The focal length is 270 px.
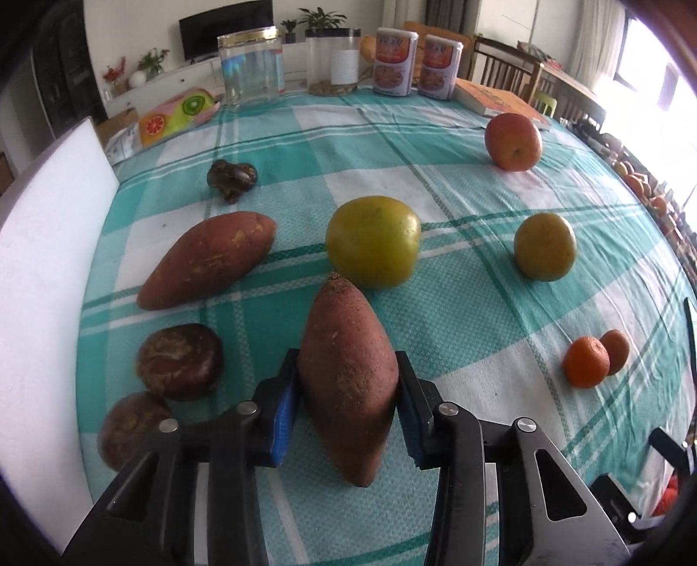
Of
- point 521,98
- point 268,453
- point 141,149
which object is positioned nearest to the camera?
point 268,453

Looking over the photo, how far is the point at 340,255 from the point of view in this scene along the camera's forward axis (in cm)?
13.3

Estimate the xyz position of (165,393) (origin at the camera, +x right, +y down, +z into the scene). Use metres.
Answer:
(-0.079, 0.046, 0.093)

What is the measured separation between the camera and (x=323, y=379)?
8.7cm

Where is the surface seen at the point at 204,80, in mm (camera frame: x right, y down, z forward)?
(-1216, -1809, 1569)

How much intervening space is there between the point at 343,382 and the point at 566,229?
16.6cm

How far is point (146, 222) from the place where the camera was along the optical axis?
17.7cm

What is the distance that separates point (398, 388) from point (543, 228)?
0.135 metres

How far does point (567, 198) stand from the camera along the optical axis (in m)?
0.226

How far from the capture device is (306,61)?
0.962ft

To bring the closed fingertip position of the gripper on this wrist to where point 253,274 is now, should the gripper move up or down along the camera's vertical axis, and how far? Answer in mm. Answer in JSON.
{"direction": "up", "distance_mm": 43}

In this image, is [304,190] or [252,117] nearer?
[304,190]

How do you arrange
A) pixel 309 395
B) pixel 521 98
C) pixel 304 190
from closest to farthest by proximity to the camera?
pixel 309 395
pixel 304 190
pixel 521 98

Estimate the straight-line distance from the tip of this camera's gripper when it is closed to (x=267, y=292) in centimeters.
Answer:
5.6

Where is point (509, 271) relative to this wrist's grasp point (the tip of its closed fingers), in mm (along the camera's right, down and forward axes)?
(112, -46, 29)

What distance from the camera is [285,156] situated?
0.223 m

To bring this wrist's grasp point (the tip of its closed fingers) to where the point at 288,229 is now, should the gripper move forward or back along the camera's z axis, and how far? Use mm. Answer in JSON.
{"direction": "forward", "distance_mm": 42}

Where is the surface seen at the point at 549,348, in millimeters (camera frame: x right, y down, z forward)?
(128, 37, 129)

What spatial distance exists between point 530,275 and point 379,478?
0.509 feet

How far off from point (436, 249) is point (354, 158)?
0.119m

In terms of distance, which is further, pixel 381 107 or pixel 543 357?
pixel 381 107

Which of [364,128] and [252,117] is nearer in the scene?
[364,128]

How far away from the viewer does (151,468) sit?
4.7 cm

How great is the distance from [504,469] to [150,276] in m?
0.181

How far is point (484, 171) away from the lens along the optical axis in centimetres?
22.8

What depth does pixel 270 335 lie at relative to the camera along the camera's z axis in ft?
0.435
